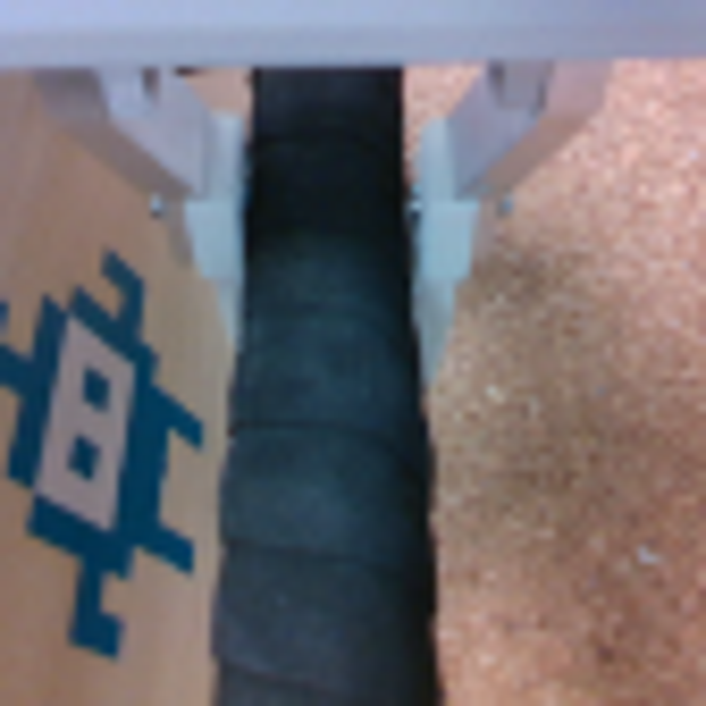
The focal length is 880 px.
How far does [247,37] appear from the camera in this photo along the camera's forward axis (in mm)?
82

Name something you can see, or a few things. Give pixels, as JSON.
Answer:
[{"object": "broad dark band", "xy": [323, 441]}]

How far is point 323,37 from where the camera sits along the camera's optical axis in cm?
8.2

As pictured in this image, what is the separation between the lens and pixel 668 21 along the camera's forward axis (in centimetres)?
8.1

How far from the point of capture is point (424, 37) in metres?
0.082

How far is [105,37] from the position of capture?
82 mm

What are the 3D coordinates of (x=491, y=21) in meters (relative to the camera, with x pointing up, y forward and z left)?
(0.031, 0.081, -0.012)

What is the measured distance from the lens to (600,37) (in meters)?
0.083

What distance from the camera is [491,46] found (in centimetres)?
8.4

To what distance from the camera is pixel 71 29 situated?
0.082 meters

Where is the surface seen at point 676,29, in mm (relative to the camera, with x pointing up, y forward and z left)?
(30, 82, -29)
